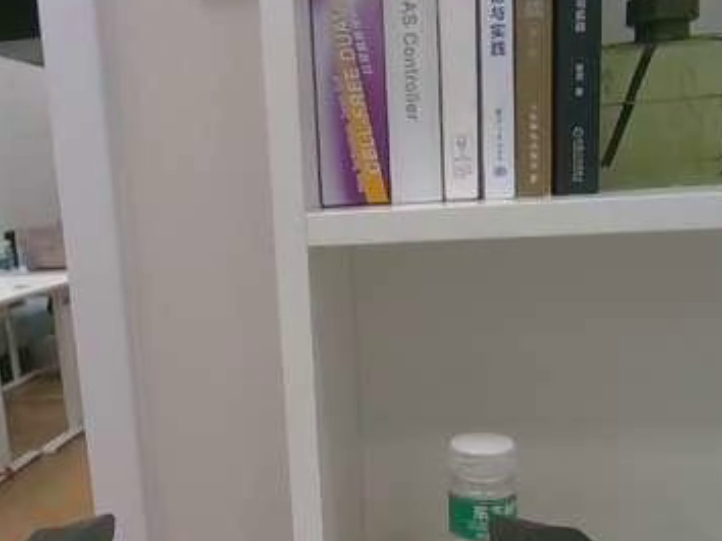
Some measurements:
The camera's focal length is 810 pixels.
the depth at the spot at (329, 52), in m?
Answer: 0.489 m.
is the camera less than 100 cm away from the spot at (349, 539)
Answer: Yes
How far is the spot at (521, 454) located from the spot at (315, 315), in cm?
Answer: Just about 30.3 cm.
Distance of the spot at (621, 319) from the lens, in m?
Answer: Somewhere near 0.673 m.
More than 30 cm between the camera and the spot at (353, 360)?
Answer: Yes
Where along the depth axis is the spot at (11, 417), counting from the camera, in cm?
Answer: The spot at (11, 417) sits about 373.9 cm away.
